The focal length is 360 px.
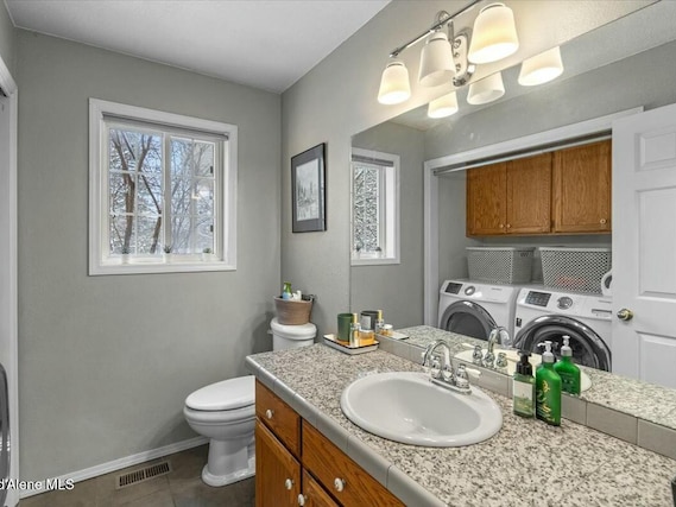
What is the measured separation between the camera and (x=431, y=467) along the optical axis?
2.54 feet

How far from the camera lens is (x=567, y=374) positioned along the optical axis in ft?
3.26

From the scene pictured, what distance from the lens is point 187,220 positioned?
236 cm

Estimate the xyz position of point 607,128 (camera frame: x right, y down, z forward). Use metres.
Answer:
(0.70, -0.32, 0.94)

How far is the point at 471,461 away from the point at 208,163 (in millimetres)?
2286

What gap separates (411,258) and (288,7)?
51.7 inches

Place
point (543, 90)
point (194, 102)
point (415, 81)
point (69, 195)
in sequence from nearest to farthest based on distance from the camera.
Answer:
point (543, 90), point (415, 81), point (69, 195), point (194, 102)

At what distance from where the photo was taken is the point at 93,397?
2.00 meters

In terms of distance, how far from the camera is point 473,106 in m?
1.32

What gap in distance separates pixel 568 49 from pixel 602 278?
665mm

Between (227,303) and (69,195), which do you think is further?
(227,303)

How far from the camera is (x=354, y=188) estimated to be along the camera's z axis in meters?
1.89

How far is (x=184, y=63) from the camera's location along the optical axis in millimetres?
2172

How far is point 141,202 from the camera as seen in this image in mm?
2214

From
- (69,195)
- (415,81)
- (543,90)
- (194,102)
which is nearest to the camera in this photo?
(543,90)

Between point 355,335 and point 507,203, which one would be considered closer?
point 507,203

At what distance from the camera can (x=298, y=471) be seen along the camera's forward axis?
3.74ft

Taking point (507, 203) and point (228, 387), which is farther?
point (228, 387)

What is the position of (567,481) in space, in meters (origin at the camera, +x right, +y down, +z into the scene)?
(0.46, 0.45, 0.72)

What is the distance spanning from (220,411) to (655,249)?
186 centimetres

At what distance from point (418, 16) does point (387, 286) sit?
1184 millimetres

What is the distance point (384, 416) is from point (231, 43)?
2013 millimetres

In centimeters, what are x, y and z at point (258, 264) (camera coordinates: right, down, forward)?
(-56, 8, 252)
